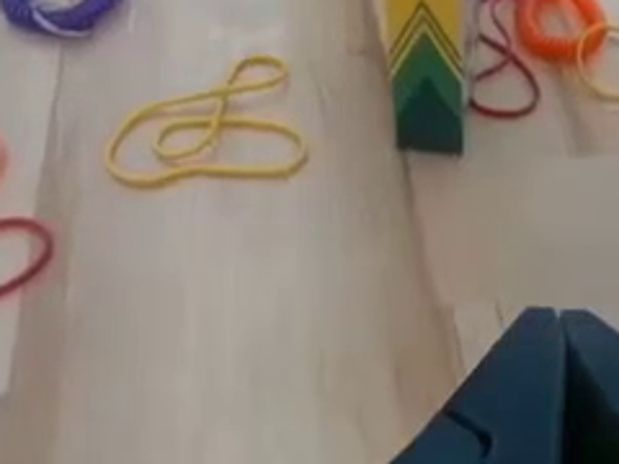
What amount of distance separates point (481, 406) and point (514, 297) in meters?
0.230

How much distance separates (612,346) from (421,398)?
19.2cm

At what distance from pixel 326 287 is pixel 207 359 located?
4.7cm

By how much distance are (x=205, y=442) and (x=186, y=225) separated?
8.6 centimetres

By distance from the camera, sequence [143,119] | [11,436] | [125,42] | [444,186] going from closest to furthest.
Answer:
1. [11,436]
2. [444,186]
3. [143,119]
4. [125,42]

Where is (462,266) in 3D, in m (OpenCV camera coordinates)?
(0.057, 0.013, 0.306)

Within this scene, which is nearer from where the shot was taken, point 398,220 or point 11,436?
point 11,436

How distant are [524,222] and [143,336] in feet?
0.470

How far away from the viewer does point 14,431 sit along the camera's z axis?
0.278m

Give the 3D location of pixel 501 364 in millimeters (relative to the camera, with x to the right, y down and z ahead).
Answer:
(20, 14, 84)

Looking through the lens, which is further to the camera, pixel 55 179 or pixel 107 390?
pixel 55 179

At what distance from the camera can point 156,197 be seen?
0.334 m

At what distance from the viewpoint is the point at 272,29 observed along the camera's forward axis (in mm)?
393

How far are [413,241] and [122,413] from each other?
0.115m

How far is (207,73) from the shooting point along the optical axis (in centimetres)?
37.6

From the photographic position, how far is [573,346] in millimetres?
87

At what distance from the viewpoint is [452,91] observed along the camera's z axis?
1.041 feet

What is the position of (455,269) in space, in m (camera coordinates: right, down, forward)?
(0.054, 0.014, 0.306)

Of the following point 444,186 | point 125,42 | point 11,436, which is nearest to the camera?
point 11,436

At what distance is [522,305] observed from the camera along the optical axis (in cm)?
29.5

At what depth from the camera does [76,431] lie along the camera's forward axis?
10.88 inches

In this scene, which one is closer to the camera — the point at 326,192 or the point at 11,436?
the point at 11,436

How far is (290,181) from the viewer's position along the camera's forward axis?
335 millimetres
